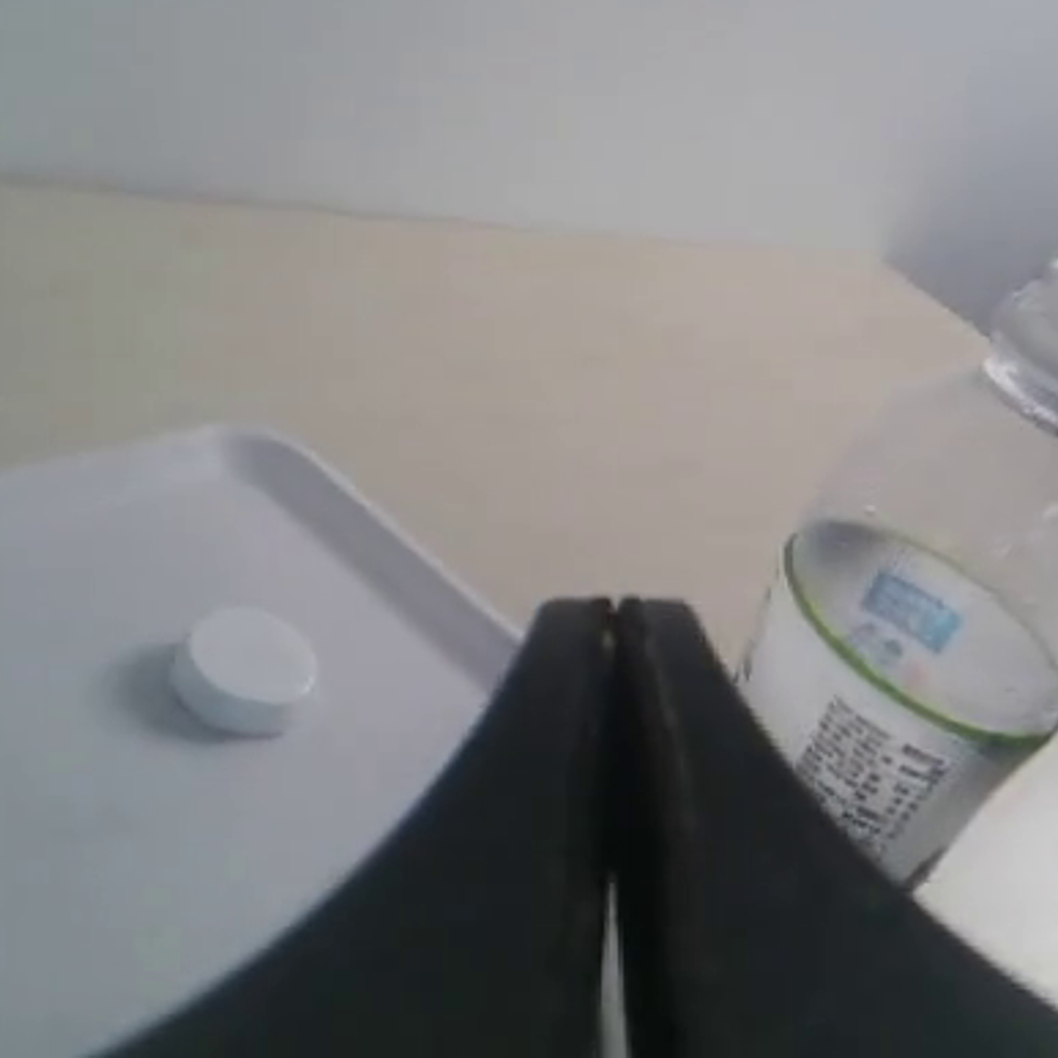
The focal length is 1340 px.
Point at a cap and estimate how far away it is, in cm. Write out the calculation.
Pixel: (250, 673)
Edges: (187, 635), (298, 709)
Apparent size = sqrt((298 - 187)**2 + (709 - 635)**2) = 133 px
Actual size ~ 3.8 cm
Depth = focal length * actual size / apparent size = 1340 * 3.8 / 133 = 38.3 cm
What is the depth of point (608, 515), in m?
0.565
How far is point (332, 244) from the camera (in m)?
0.696
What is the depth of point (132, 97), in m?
0.617
